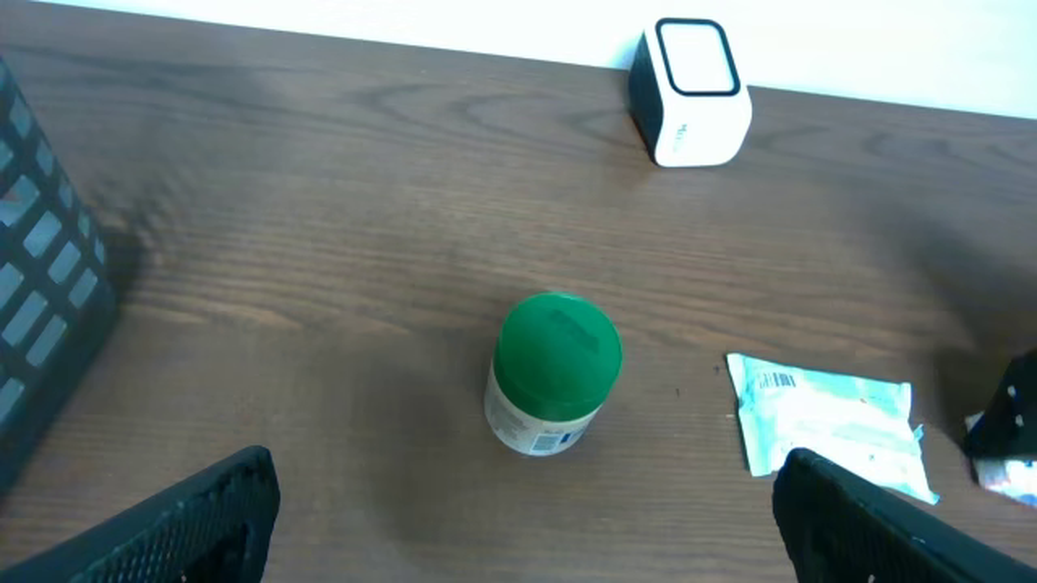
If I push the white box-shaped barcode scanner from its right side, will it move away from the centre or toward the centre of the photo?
Toward the centre

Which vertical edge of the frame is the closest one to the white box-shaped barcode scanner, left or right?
Right

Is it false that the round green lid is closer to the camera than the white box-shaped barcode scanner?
No

